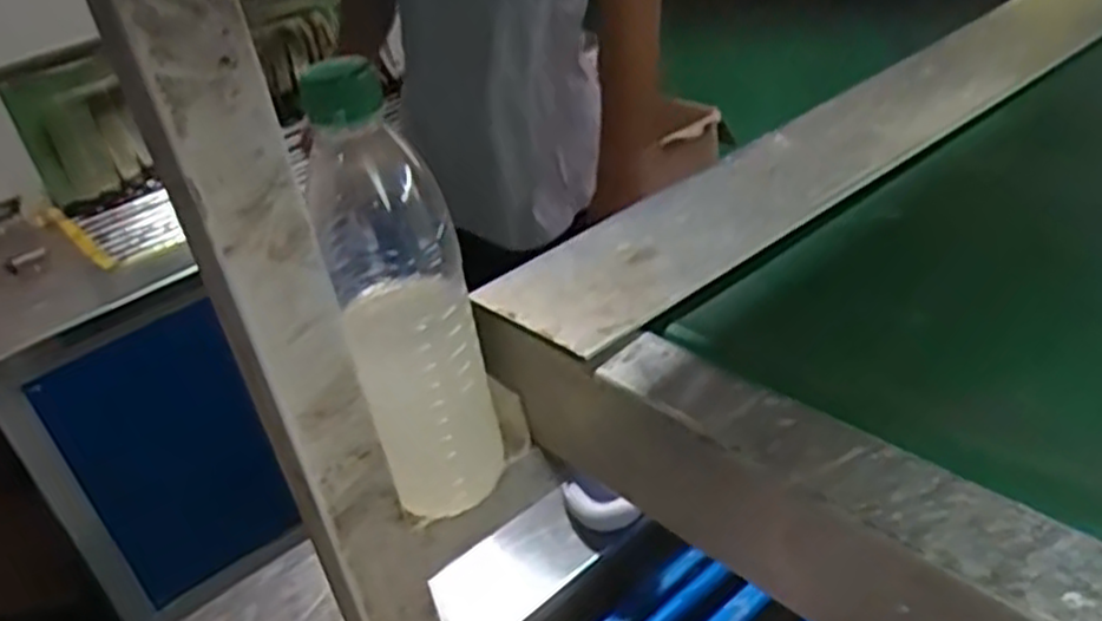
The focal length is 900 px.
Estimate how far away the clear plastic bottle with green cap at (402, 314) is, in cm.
41.9
